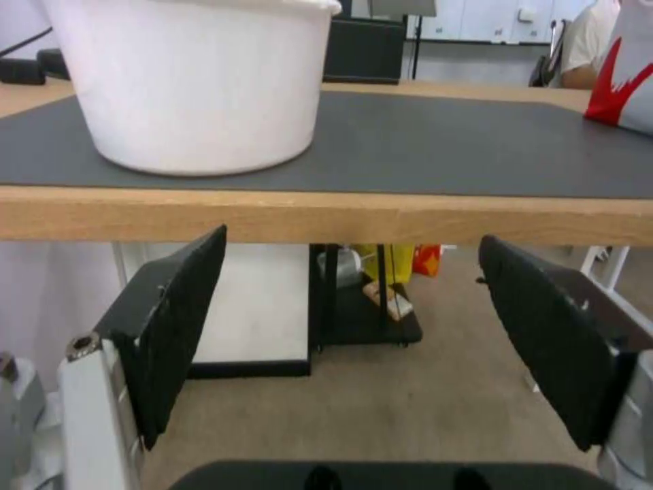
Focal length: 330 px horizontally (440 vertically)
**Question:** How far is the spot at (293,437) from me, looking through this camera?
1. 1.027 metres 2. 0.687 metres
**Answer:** 1.

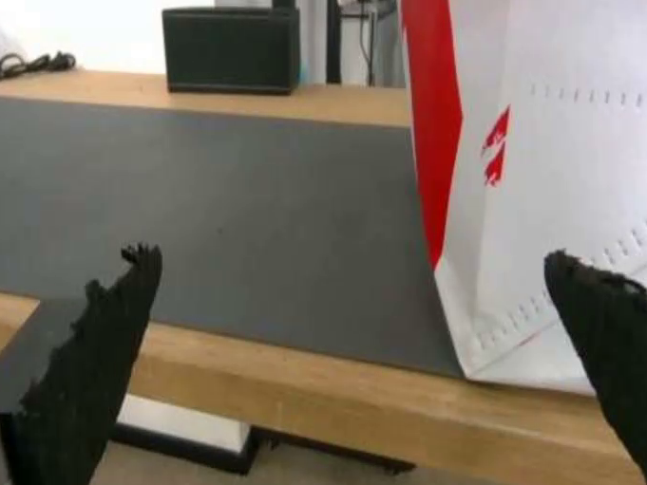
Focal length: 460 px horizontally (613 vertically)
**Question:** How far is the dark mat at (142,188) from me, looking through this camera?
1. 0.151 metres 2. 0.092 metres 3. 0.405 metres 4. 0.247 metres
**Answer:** 3.

